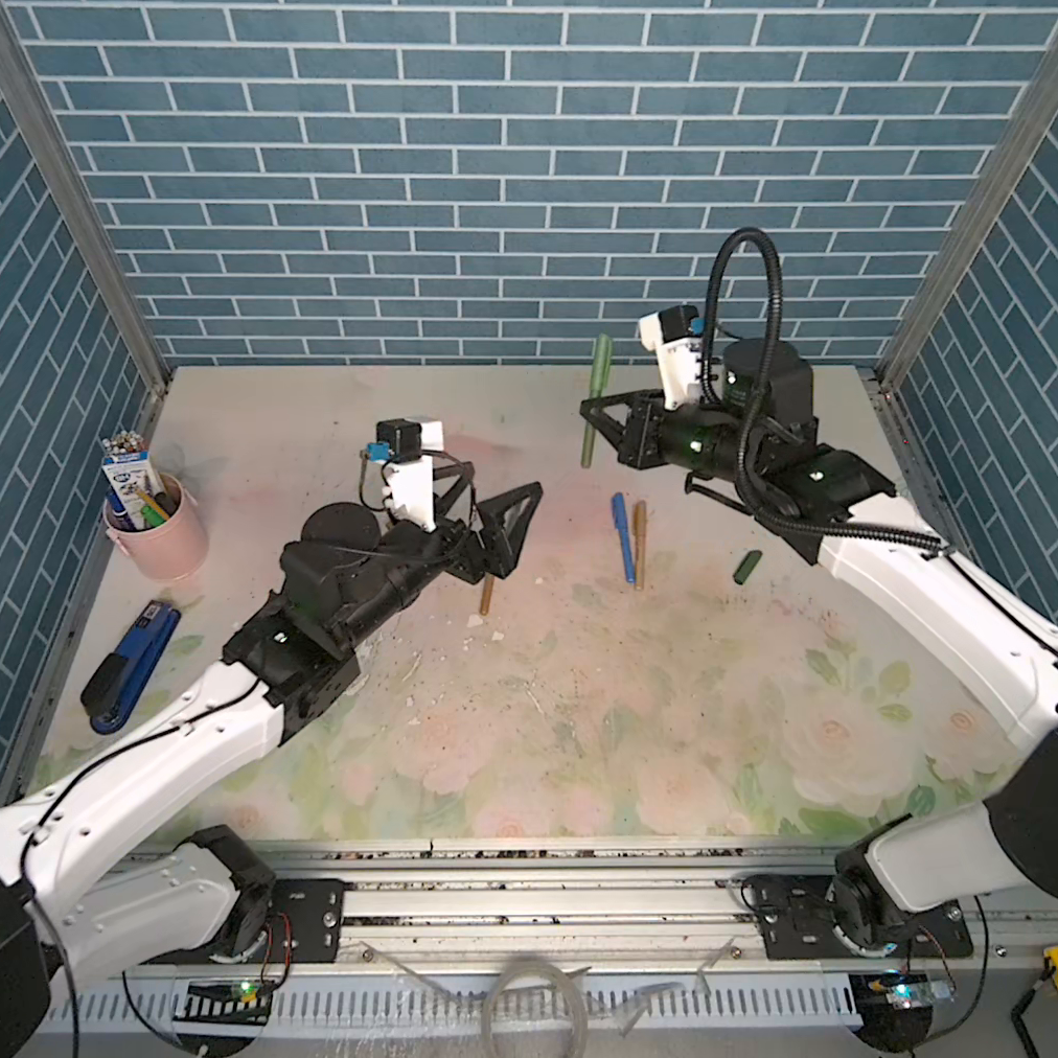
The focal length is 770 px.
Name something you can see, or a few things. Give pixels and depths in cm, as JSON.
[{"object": "blue pen", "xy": [618, 506], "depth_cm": 106.8}, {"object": "pink pen holder cup", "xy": [174, 550], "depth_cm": 95.1}, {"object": "blue stapler", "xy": [112, 693], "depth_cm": 86.5}, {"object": "box in pen cup", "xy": [134, 484], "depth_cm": 89.4}]
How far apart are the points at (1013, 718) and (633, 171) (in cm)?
75.9
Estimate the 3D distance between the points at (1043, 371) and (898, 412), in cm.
32.7
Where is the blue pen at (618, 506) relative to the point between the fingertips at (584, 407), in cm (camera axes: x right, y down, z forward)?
8.0, 12.4, 29.6
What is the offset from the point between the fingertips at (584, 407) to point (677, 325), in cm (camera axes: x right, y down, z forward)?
7.2, -6.8, -8.9
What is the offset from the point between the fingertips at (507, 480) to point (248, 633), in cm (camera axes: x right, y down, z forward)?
-19.6, 10.7, -14.2
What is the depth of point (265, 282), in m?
1.130
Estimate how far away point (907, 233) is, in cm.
107.8
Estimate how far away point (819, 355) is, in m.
1.263
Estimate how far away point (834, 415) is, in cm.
120.5
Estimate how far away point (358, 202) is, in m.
1.032
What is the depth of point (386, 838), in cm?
82.0
